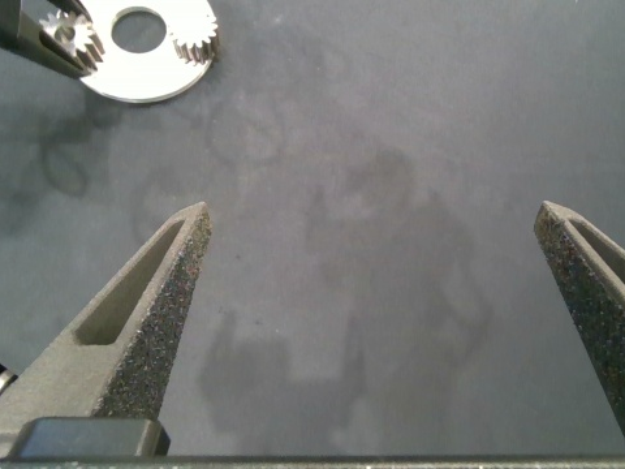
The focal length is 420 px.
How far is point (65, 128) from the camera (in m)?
0.362
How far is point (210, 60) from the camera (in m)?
0.388
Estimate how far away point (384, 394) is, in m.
0.358
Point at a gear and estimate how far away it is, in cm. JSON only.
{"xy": [195, 47], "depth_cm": 37.2}
